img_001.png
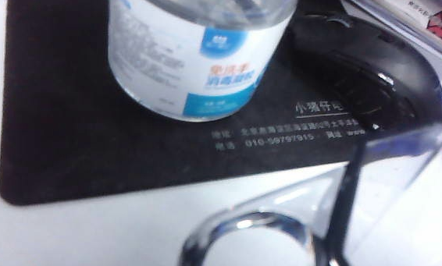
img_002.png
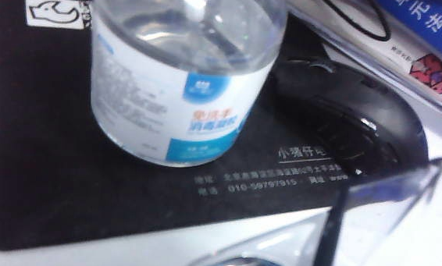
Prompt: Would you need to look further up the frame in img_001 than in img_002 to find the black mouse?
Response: Yes

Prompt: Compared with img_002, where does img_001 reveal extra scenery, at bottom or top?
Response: Bottom

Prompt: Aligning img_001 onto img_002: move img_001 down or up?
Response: Down

